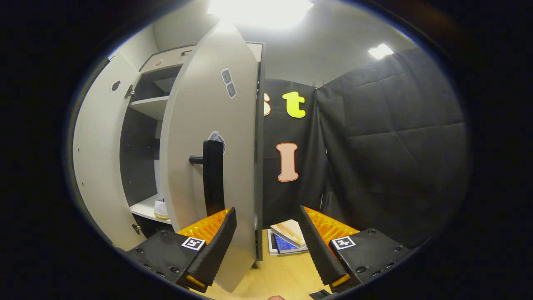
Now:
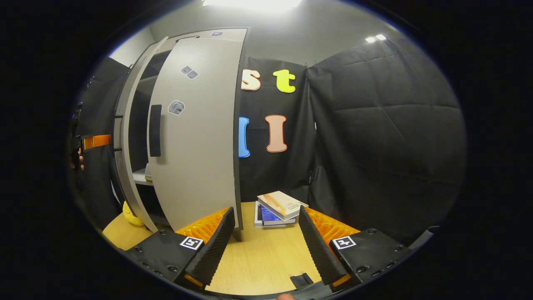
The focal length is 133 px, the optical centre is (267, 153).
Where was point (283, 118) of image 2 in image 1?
[294, 146]
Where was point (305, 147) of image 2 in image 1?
[316, 173]
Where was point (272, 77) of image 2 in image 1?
[281, 101]
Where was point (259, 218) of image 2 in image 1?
[274, 247]
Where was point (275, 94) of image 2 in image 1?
[286, 120]
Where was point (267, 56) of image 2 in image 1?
[275, 75]
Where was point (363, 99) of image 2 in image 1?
[377, 125]
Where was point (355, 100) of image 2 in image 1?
[368, 126]
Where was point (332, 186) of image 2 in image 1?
[344, 211]
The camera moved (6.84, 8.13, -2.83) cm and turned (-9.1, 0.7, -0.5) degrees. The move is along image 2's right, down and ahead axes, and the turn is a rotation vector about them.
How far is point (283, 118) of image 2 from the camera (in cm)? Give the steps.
Match in image 1: (294, 146)
Lens distortion: too large to triangulate
Estimated depth ≈ 100.1 cm
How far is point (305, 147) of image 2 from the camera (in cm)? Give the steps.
Match in image 1: (316, 173)
Lens distortion: small
Corrected for the turn = (316, 173) rotated by (9.1, -0.7, 0.5) degrees = (314, 152)
Parallax in x = 314 - 305 = 9 px, too small to triangulate
Estimated depth ≈ 103.5 cm
